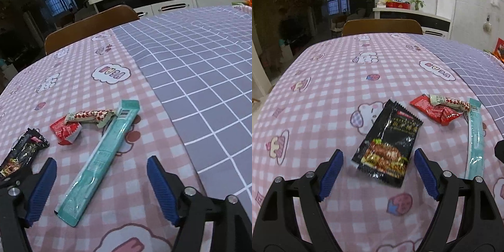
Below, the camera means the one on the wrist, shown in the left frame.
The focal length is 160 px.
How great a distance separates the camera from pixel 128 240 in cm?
10.1

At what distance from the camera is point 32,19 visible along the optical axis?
376.6cm

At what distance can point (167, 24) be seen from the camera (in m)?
0.417

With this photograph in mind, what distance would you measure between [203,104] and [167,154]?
78mm

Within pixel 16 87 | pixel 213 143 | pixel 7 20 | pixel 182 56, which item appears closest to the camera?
pixel 213 143

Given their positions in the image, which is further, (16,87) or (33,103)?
(16,87)

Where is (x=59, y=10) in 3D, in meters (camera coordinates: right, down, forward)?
(-2.005, -3.731, 3.840)

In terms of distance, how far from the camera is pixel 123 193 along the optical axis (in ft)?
0.432

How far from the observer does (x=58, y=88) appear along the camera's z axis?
0.314 meters

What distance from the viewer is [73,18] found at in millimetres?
2879

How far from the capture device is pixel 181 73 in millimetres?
224

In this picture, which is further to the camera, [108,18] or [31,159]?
[108,18]

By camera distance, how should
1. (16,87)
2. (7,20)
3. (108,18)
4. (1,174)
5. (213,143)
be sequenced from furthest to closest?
1. (7,20)
2. (108,18)
3. (16,87)
4. (1,174)
5. (213,143)

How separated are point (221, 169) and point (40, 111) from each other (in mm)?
295

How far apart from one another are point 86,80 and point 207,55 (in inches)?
9.31

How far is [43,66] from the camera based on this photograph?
1.571ft

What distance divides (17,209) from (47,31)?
5.792m

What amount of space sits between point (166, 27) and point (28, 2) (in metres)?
5.708

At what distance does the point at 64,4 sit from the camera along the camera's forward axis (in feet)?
12.325

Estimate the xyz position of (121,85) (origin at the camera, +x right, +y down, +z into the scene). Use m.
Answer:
(-0.007, -0.064, 0.248)

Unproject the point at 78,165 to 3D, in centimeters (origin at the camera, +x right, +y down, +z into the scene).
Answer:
(-5.1, 4.3, 16.6)

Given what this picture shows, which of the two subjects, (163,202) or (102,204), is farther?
(102,204)

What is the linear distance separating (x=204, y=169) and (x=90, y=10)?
15.850ft
